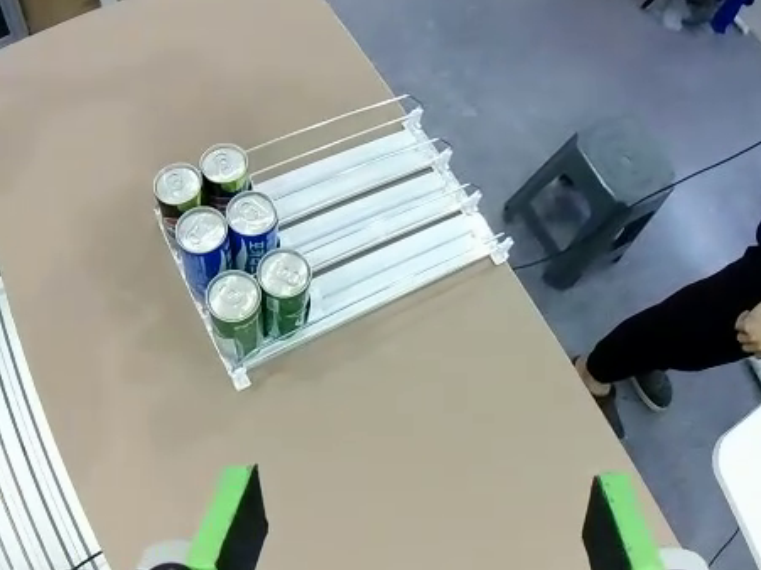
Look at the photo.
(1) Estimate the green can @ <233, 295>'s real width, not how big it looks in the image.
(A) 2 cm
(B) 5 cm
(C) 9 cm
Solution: B
